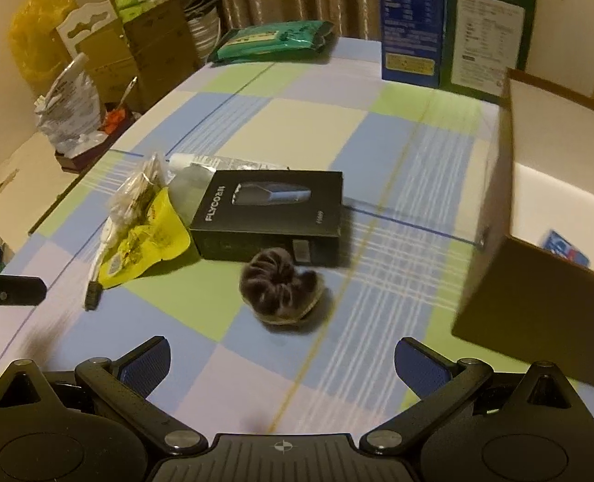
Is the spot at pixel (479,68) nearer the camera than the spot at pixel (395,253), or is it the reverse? the spot at pixel (395,253)
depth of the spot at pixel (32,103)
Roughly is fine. 117 cm
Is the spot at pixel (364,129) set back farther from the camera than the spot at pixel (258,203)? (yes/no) yes
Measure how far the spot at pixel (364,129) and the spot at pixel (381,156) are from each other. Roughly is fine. 6 cm
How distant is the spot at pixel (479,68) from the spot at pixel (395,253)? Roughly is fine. 33 cm
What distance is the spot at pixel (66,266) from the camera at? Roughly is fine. 33 cm
